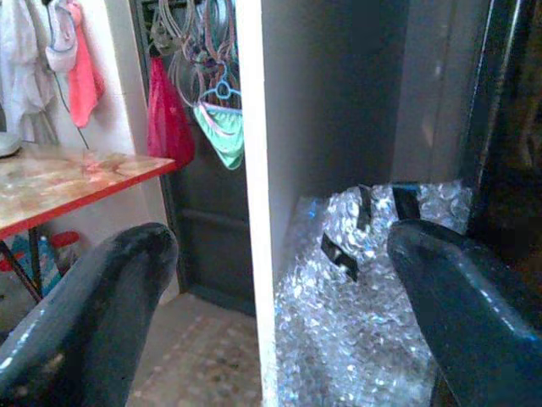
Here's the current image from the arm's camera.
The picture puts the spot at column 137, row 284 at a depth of 7.6cm.
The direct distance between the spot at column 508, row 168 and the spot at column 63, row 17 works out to 105.7cm.
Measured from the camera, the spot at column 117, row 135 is 100.5cm away.
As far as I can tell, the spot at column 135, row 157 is 91.3cm from the camera.
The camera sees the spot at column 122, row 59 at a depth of 91.2cm.
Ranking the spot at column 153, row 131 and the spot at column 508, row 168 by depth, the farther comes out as the spot at column 153, row 131.
